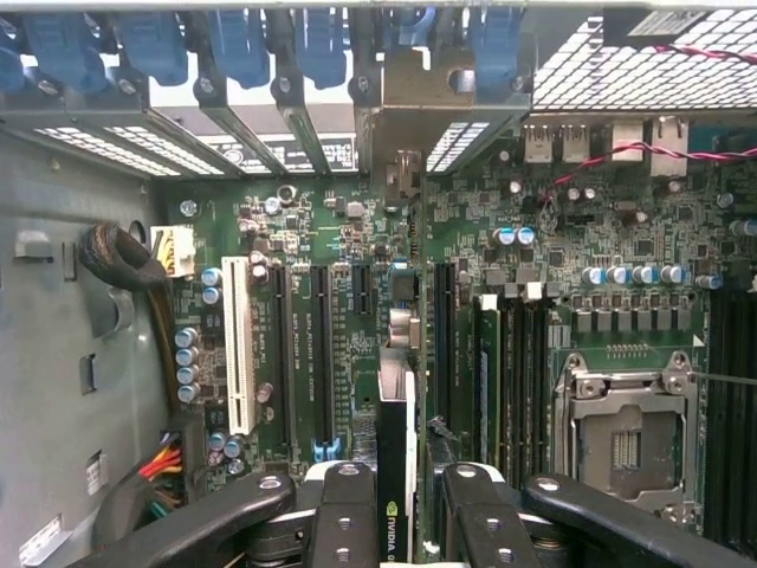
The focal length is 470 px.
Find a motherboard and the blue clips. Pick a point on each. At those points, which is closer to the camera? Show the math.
Motherboard: pixel (355, 236), depth ~ 23.2 cm
Blue clips: pixel (319, 46), depth ~ 10.8 cm
Compare the depths: 10.8 < 23.2
Closer: blue clips
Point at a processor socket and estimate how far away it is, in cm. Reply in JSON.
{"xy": [621, 437], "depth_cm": 24.0}
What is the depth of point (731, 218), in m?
0.237
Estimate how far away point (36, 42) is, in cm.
10.6
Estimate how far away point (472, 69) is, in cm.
12.0
